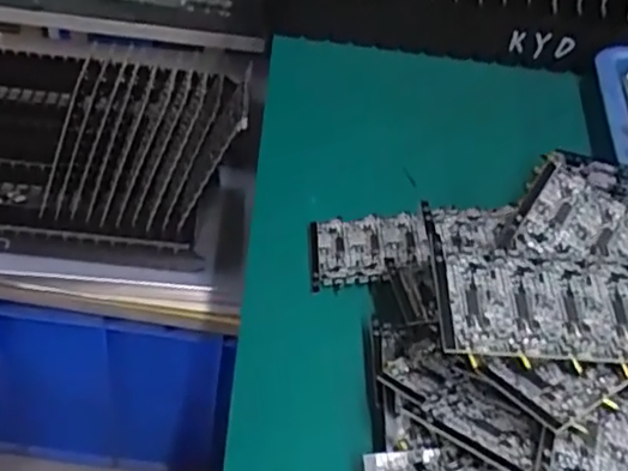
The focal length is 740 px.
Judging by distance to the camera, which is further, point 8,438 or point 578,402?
point 8,438

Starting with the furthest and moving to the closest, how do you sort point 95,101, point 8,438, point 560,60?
point 8,438 > point 95,101 > point 560,60

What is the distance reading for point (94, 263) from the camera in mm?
725

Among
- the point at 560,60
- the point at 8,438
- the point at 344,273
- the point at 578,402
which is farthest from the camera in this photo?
the point at 8,438

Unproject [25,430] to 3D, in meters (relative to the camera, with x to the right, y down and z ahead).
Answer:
(-0.389, 0.264, 0.974)

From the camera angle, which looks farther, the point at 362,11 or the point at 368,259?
the point at 362,11

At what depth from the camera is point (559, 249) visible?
0.254 m

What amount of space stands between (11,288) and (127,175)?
0.161 m

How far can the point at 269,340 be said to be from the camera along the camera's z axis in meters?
0.316

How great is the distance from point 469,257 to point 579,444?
0.065m

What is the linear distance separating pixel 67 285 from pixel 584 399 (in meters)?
0.591

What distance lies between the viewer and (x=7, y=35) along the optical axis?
97.2 cm

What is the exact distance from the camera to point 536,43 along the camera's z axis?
1.522 ft

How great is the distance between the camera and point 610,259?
253 mm

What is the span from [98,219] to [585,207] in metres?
0.603

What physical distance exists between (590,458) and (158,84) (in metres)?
0.533

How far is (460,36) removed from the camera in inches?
19.07

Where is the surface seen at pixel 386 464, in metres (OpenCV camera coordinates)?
(0.024, 0.076, 0.248)

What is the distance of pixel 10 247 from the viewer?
71.7 centimetres

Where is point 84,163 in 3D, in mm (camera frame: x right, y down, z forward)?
(-232, -73, 730)

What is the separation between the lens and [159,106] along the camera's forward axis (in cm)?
68.4

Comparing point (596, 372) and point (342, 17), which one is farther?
point (342, 17)

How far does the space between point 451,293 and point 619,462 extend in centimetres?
6.9
